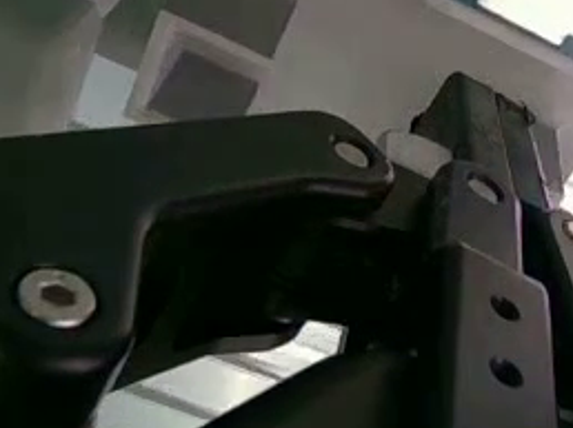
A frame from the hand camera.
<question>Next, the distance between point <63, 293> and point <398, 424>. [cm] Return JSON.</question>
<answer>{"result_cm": 3.2}</answer>
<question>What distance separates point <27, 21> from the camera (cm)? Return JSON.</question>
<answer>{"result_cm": 13.7}</answer>
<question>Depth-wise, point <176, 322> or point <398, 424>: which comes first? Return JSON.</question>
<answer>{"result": "point <398, 424>"}</answer>
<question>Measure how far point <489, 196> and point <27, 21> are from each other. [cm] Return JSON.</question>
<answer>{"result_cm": 7.4}</answer>
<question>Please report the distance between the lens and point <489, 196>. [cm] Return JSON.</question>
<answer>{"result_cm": 12.0}</answer>
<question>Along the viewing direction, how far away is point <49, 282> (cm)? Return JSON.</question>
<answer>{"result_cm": 7.6}</answer>
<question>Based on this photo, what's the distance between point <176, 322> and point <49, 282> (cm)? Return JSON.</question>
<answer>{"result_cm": 2.9}</answer>
